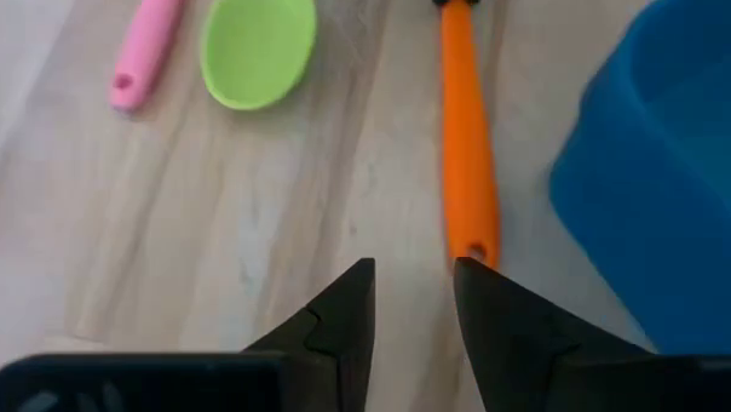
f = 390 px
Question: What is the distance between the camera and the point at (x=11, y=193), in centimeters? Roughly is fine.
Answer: Approximately 15 centimeters

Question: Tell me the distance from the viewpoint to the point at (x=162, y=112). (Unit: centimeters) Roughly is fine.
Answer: Approximately 16 centimeters

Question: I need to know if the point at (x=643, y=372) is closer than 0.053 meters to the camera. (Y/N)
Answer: Y

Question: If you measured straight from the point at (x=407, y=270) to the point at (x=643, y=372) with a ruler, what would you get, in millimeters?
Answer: Approximately 94 millimeters

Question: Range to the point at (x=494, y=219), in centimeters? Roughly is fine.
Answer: Approximately 13 centimeters

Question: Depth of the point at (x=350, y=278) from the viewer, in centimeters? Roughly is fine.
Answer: Approximately 9 centimeters

